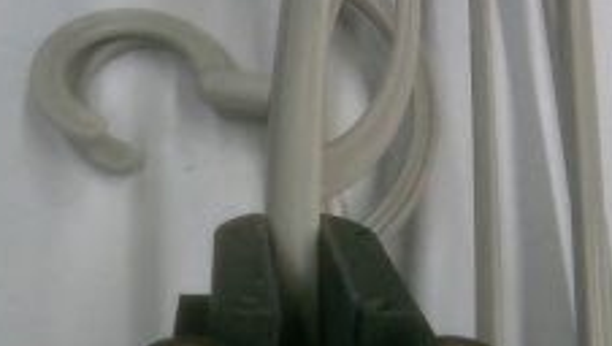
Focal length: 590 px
Which object, pixel [90, 9] or pixel [597, 58], has more distance to the camera? pixel [597, 58]
Depth-wise, pixel [366, 247] or pixel [180, 41]: which comes first? pixel [366, 247]
Which has the larger depth value, pixel [540, 12] or pixel [605, 266]? pixel [540, 12]
Would you say pixel [163, 17] lies more than 5 inches from where the camera is? Yes
Give the 3D distance separating pixel [180, 41] and pixel [90, 9]. Use inches. 1.5
In the actual world, pixel [366, 247] is how far from pixel [540, 12] (inches)? 8.3
